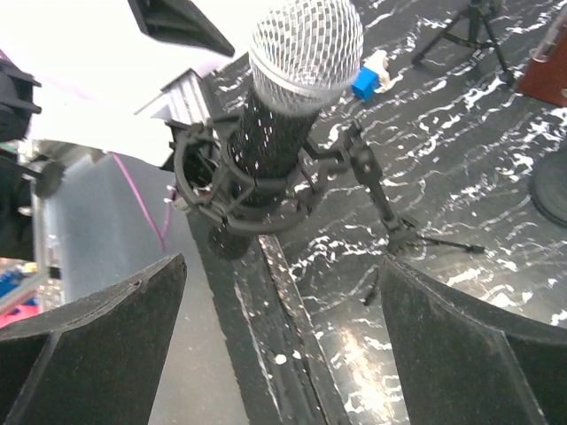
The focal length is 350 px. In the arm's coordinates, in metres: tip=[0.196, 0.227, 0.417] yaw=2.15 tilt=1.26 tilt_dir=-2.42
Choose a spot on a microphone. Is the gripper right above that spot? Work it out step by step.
Microphone: pixel (306, 46)
Going straight down, the gripper lands at: (396, 321)
Gap right in the image ≈ 0.027 m (measured parallel to the ground, though from here the point appears left of the landing spot)
Gap up in the image ≈ 0.077 m
Image right, in the arm's axes = (cos(yaw), sin(yaw)) = (cos(2.15), sin(2.15)) = (-0.547, 0.837)
Image up, in the arm's axes = (-sin(yaw), cos(yaw)) = (-0.837, -0.547)
Move = gap right * image right + gap up * image up = 0.027 * (-0.547, 0.837) + 0.077 * (-0.837, -0.547) = (-0.079, -0.020) m
Goal = tip + move = (0.196, 0.227) + (-0.079, -0.020) = (0.117, 0.207) m
Length of the move = sqrt((-0.079)^2 + (-0.020)^2) = 0.081 m
Lined up (within 0.02 m)? 0.081 >= 0.02, so no
